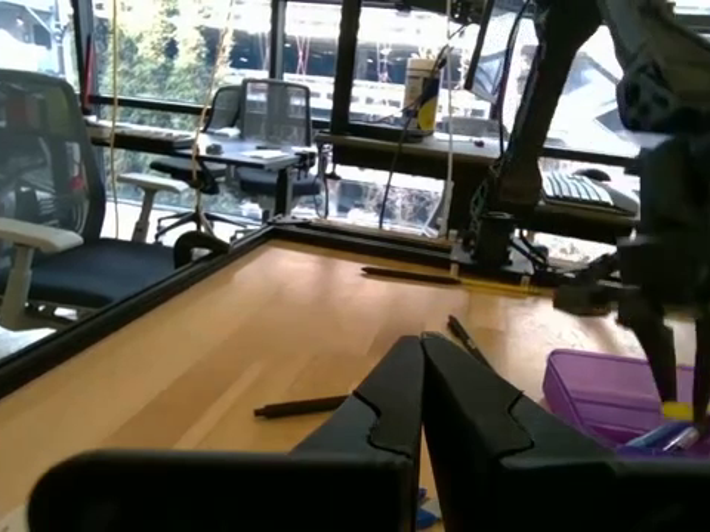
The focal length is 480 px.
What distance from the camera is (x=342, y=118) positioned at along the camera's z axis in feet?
3.85

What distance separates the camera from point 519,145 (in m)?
0.66

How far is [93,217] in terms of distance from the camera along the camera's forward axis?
176.6 centimetres

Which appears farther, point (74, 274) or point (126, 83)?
point (126, 83)

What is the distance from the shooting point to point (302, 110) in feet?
10.50

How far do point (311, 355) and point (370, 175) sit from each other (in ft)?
2.70

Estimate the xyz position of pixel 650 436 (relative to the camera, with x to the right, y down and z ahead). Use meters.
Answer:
(0.244, 0.141, 0.388)

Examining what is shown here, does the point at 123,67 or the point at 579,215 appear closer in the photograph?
the point at 579,215

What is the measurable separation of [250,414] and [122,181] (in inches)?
69.63

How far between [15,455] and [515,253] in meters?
0.70

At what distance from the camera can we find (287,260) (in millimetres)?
746

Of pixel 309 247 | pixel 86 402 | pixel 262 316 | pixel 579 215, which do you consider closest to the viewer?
pixel 86 402

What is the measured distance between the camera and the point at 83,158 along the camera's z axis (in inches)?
68.76

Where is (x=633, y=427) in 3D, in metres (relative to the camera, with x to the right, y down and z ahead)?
(0.257, 0.150, 0.433)

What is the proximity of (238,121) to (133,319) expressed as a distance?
295.7cm

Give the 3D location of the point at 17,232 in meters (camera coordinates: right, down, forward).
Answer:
(-0.863, -0.085, 1.223)

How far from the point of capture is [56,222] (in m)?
1.58

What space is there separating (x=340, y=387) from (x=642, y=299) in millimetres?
259

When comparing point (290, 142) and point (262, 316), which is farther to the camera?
point (290, 142)

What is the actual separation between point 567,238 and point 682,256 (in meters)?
0.74

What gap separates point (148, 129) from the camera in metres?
2.45

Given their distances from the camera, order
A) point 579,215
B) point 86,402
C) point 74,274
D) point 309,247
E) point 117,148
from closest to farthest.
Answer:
point 86,402 < point 309,247 < point 579,215 < point 74,274 < point 117,148

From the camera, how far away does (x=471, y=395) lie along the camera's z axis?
73mm
